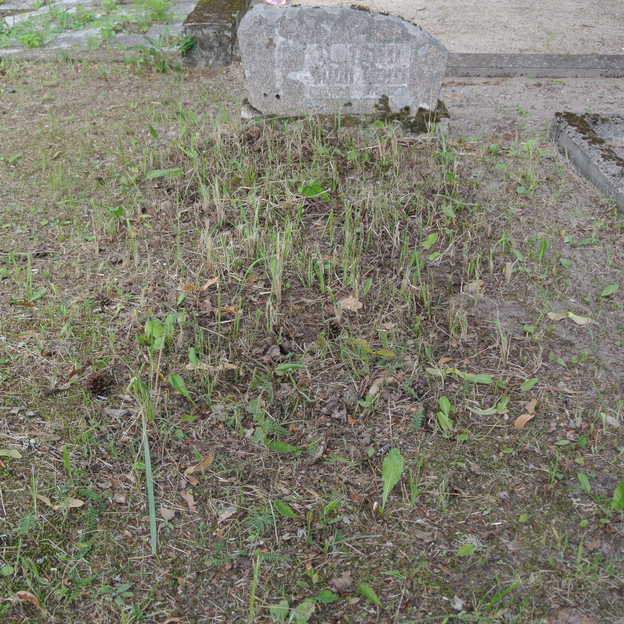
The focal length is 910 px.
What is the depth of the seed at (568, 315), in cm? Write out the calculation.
Opposite edges: (547, 313), (591, 321)
Actual span ≈ 10.7 cm
Span in pixels = √((591 - 547)² + (321 - 313)²) = 45 px
Depth = focal length · actual span / span in pixels = 910 · 10.7 / 45 = 216.4 cm
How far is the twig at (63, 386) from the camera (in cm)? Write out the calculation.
Opposite edges: (46, 395), (81, 369)
Actual span ≈ 9.0 cm
Span in pixels = √((81 - 46)² + (395 - 369)²) = 44 px
Depth = focal length · actual span / span in pixels = 910 · 9.0 / 44 = 186.1 cm
